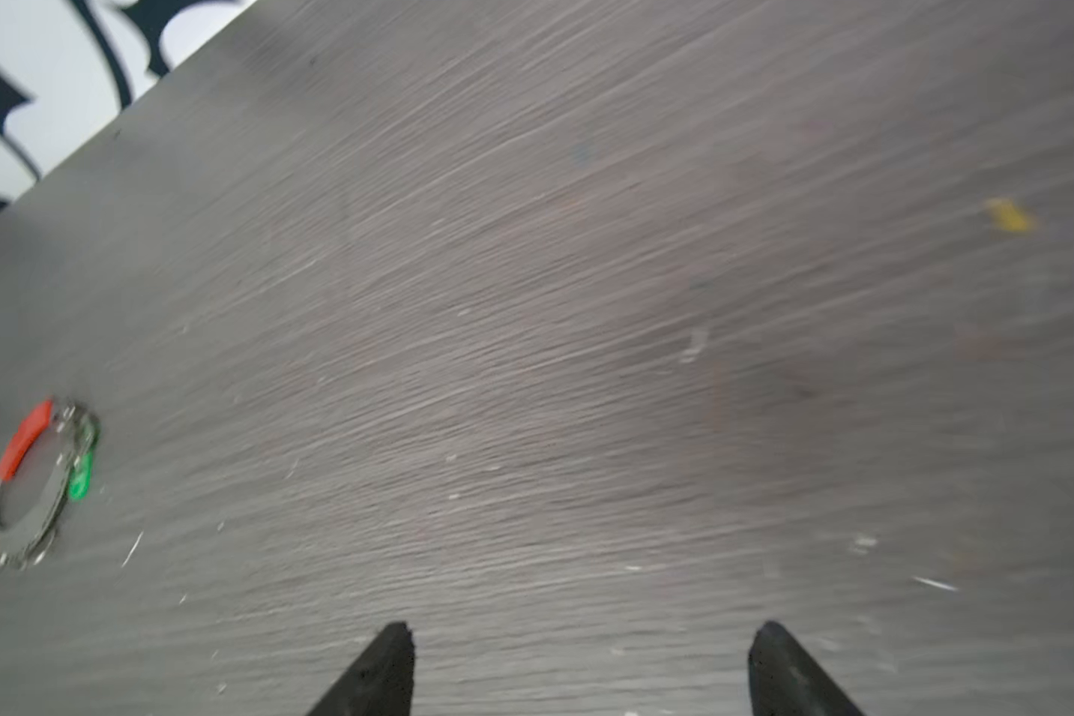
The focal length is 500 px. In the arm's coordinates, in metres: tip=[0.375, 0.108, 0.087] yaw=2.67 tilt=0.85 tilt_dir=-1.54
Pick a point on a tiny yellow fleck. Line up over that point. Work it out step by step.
Tiny yellow fleck: at (1009, 218)
Where the gripper would land: (691, 587)
Gap right in the image ≈ 0.096 m
Gap up in the image ≈ 0.095 m
Image right, in the arm's axes = (cos(yaw), sin(yaw)) = (cos(2.67), sin(2.67)) = (-0.891, 0.454)
Image up, in the arm's axes = (-sin(yaw), cos(yaw)) = (-0.454, -0.891)
Move = gap right · image right + gap up · image up = 0.096 · (-0.891, 0.454) + 0.095 · (-0.454, -0.891) = (-0.129, -0.041) m
Goal = tip + move = (0.375, 0.108) + (-0.129, -0.041) = (0.246, 0.067) m
Length of the move = √((-0.129)² + (-0.041)²) = 0.135 m
Lined up already (within 0.02 m)? 0.135 ≥ 0.02, so no
